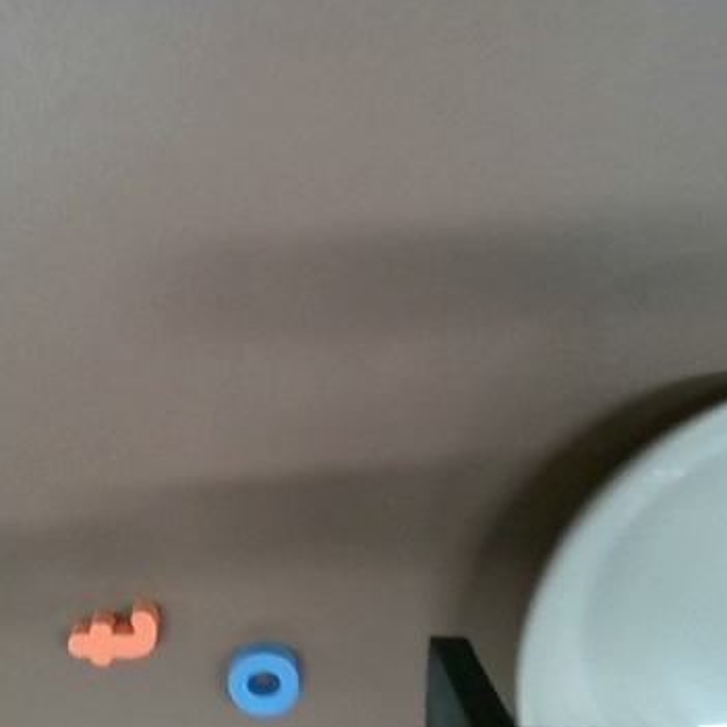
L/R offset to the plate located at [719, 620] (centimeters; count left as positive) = -17.3
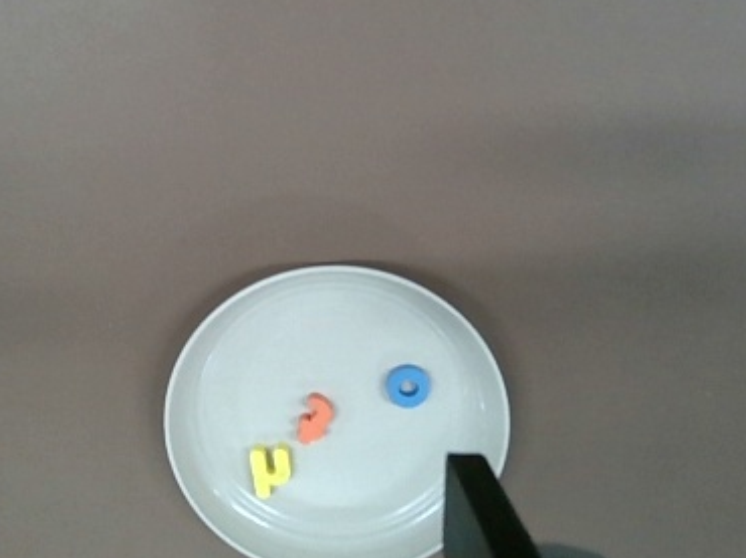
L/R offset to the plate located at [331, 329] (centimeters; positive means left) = -4.6
